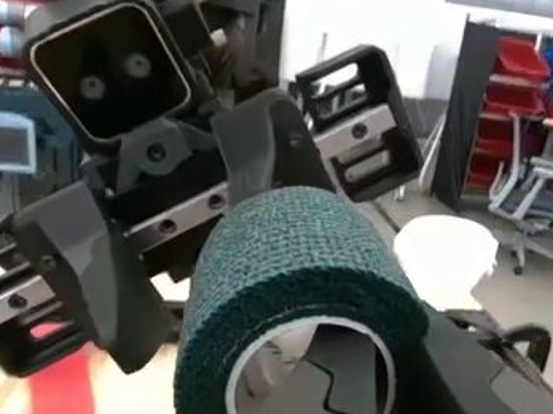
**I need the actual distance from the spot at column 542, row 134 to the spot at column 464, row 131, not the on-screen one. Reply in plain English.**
The actual distance between the spot at column 542, row 134 and the spot at column 464, row 131 is close to 608 mm.

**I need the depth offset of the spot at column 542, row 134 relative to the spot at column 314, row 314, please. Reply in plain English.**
Relative to the spot at column 314, row 314, the spot at column 542, row 134 is further back by 3542 mm.

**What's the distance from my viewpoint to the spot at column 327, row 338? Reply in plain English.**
Relative to the camera, the spot at column 327, row 338 sits at a depth of 82 mm.

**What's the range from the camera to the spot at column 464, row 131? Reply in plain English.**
The image puts the spot at column 464, row 131 at a depth of 4022 mm.

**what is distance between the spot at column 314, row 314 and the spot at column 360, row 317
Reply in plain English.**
The direct distance between the spot at column 314, row 314 and the spot at column 360, row 317 works out to 8 mm.

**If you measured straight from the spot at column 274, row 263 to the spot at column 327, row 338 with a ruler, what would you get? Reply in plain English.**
The spot at column 274, row 263 and the spot at column 327, row 338 are 15 mm apart.

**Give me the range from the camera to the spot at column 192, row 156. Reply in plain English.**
The spot at column 192, row 156 appears at a camera distance of 202 mm.

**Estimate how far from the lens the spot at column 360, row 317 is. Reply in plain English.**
The estimated depth of the spot at column 360, row 317 from the camera is 84 mm.

